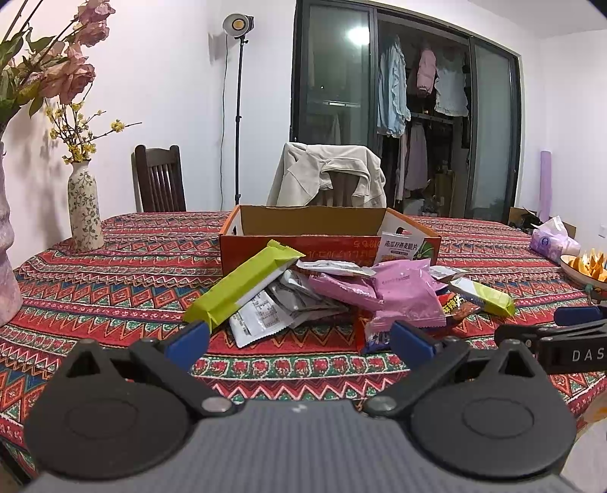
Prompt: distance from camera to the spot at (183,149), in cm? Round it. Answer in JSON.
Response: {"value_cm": 131}

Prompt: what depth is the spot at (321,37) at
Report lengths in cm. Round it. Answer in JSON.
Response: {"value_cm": 183}

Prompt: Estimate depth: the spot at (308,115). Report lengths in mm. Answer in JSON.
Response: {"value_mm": 2062}

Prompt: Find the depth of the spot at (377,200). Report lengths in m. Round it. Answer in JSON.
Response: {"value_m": 1.39}

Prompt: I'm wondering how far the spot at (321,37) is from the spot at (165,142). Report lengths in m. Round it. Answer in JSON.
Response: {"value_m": 1.65}

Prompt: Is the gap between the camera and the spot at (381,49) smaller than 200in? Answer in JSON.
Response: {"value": true}

